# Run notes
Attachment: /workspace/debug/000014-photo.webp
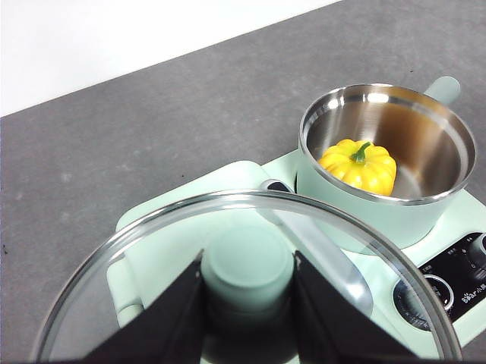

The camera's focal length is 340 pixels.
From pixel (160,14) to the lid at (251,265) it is 25 inches.
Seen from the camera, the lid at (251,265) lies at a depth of 4 inches.
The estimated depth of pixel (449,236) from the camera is 14 inches.
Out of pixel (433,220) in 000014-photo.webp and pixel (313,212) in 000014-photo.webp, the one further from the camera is pixel (433,220) in 000014-photo.webp.
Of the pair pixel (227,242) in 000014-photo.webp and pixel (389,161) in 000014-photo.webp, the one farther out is pixel (389,161) in 000014-photo.webp.
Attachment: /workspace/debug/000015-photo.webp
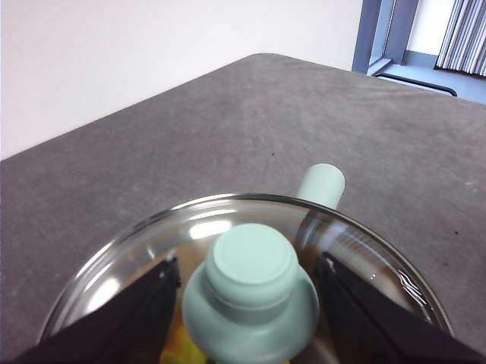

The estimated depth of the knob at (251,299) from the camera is 4 inches.
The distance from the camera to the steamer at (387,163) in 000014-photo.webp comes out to 14 inches.
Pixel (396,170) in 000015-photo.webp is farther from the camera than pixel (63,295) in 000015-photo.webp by 13 inches.
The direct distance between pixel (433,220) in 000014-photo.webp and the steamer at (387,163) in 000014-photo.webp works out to 3 inches.
